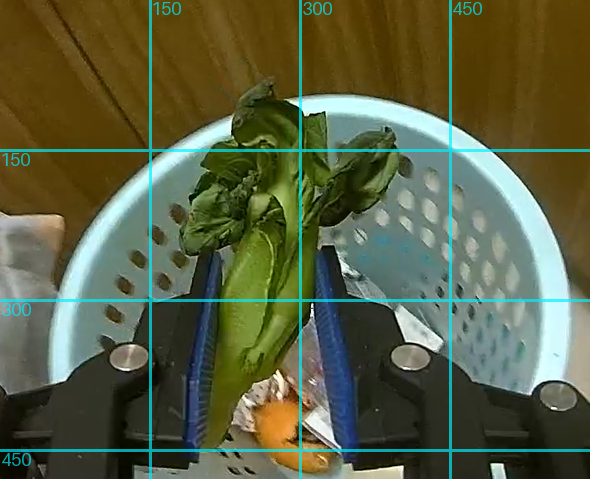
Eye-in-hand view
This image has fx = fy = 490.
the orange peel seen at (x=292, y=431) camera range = 38.6 cm
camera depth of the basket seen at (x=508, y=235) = 23.7 cm
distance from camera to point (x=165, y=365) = 8.2 cm
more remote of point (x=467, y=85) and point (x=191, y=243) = point (x=467, y=85)
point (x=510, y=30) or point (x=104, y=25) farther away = point (x=510, y=30)
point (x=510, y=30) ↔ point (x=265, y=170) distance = 56.9 cm
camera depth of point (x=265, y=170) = 11.1 cm
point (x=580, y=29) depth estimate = 43.9 cm
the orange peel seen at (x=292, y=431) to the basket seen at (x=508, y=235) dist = 24.4 cm
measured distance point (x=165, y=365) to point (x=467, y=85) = 74.0 cm
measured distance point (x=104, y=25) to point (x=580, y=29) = 52.2 cm
